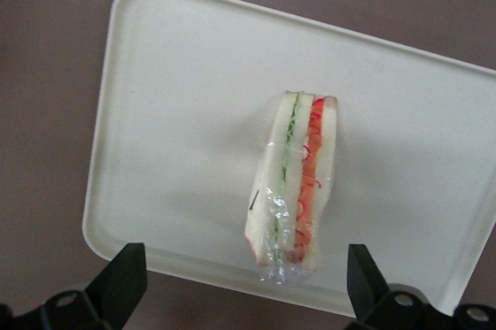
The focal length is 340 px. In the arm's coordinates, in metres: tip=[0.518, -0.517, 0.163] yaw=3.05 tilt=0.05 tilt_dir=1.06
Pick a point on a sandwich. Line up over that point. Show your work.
Sandwich: pixel (295, 188)
Where the gripper would land: (259, 187)
Error right in the image ≈ 0.025 m
Error up in the image ≈ 0.000 m
Image right, in the arm's axes = (cos(yaw), sin(yaw)) = (cos(3.05), sin(3.05)) = (-0.996, 0.091)
Image up, in the arm's axes = (-sin(yaw), cos(yaw)) = (-0.091, -0.996)
Move = error right * image right + error up * image up = 0.025 * (-0.996, 0.091) + 0.000 * (-0.091, -0.996) = (-0.025, 0.002) m
New position = tip + move = (0.518, -0.517) + (-0.025, 0.002) = (0.493, -0.515) m
Distance to move = sqrt((-0.025)^2 + 0.002^2) = 0.025 m
Lined up to begin with (within 0.02 m)? 0.025 >= 0.02, so no
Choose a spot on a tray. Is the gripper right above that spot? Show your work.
Tray: pixel (183, 98)
Where the gripper would land: (259, 187)
Error right in the image ≈ -0.071 m
Error up in the image ≈ 0.058 m
Image right, in the arm's axes = (cos(yaw), sin(yaw)) = (cos(3.05), sin(3.05)) = (-0.996, 0.091)
Image up, in the arm's axes = (-sin(yaw), cos(yaw)) = (-0.091, -0.996)
Move = error right * image right + error up * image up = -0.071 * (-0.996, 0.091) + 0.058 * (-0.091, -0.996) = (0.065, -0.064) m
New position = tip + move = (0.518, -0.517) + (0.065, -0.064) = (0.583, -0.581) m
Distance to move = sqrt(0.065^2 + (-0.064)^2) = 0.091 m
Lined up (within 0.02 m)? 0.091 >= 0.02, so no
